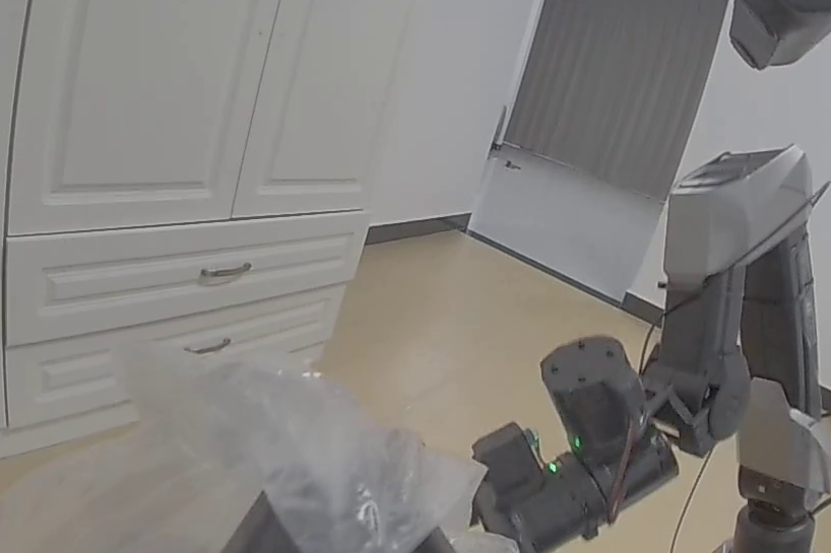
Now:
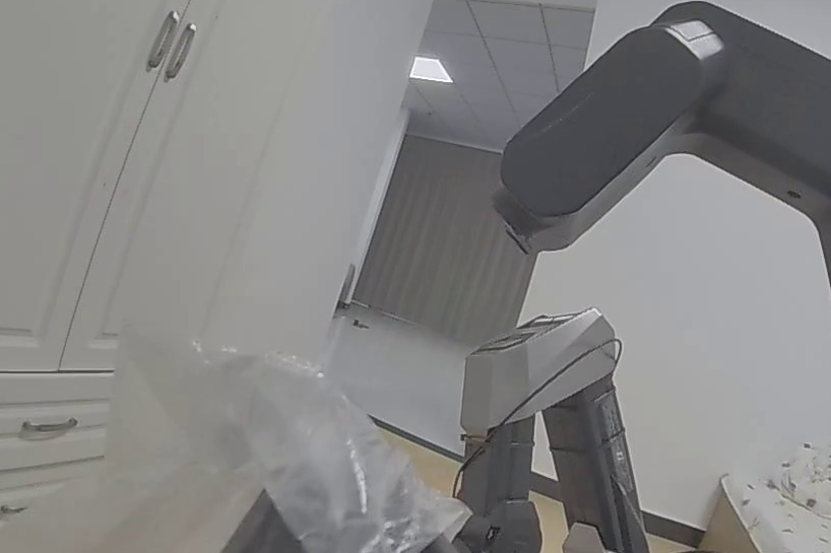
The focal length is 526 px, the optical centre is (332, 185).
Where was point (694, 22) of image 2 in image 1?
out of view
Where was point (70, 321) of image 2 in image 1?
[239, 170]
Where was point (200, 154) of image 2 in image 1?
out of view
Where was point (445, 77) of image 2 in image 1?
out of view
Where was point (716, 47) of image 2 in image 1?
out of view
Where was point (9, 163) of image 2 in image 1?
[165, 22]
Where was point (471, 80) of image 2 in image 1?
out of view
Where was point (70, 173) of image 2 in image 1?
[226, 24]
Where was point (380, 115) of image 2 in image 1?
out of view
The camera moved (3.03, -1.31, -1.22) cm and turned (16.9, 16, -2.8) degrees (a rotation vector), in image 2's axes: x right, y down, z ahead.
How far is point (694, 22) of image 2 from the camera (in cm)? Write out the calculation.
Match in image 1: out of view, so can't triangulate
Estimated depth ≈ 18.0 cm
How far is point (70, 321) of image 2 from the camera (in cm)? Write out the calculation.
Match in image 1: (239, 170)
Lens distortion: too large to triangulate
Estimated depth ≈ 83.3 cm
